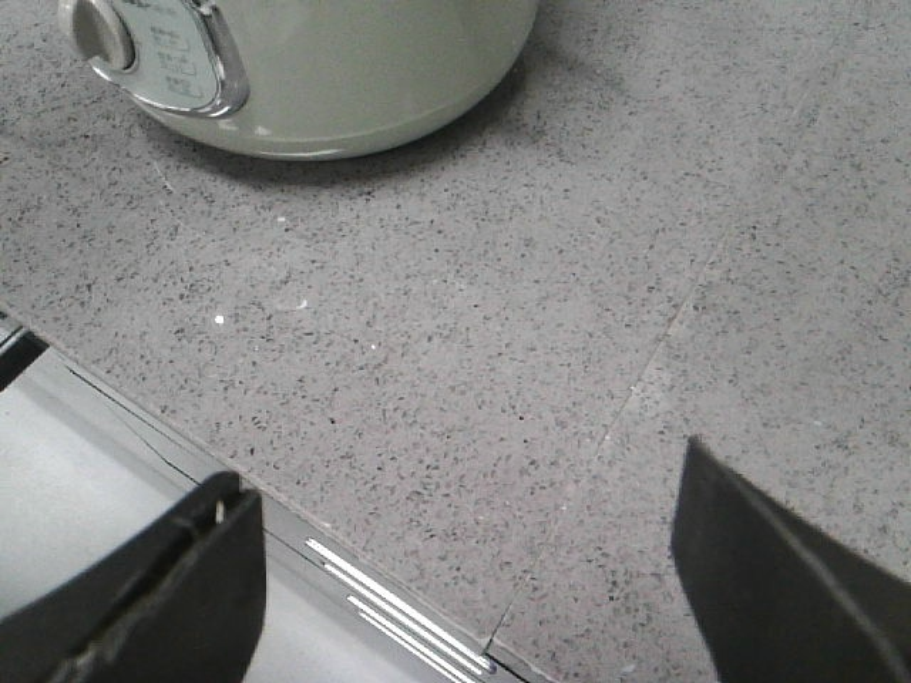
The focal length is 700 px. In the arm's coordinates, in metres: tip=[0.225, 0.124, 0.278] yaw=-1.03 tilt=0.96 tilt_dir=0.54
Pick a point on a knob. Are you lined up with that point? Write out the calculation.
Knob: at (96, 32)
Where the gripper would land if lowered straight down: (471, 674)
Gap right in the image ≈ -0.151 m
Gap up in the image ≈ 0.234 m
Image right, in the arm's axes = (cos(yaw), sin(yaw)) = (cos(-1.03), sin(-1.03)) = (0.515, -0.857)
Image up, in the arm's axes = (-sin(yaw), cos(yaw)) = (0.857, 0.515)
Move = gap right × image right + gap up × image up = -0.151 × (0.515, -0.857) + 0.234 × (0.857, 0.515) = (0.123, 0.250) m
Target = tip + move = (0.225, 0.124) + (0.123, 0.250) = (0.348, 0.374) m
Distance to move = √(0.123² + 0.250²) = 0.279 m
Lined up (within 0.02 m)? 0.279 ≥ 0.02, so no
